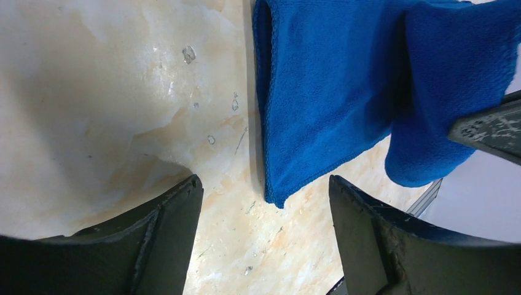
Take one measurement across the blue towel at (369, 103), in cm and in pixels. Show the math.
Real size ≈ 13.3 cm
Edge pixels: (258, 103), (498, 103)
Size in the image = 498 - 258 = 240 px
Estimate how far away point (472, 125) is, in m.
0.148
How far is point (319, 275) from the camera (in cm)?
33.2
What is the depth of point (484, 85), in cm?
14.7
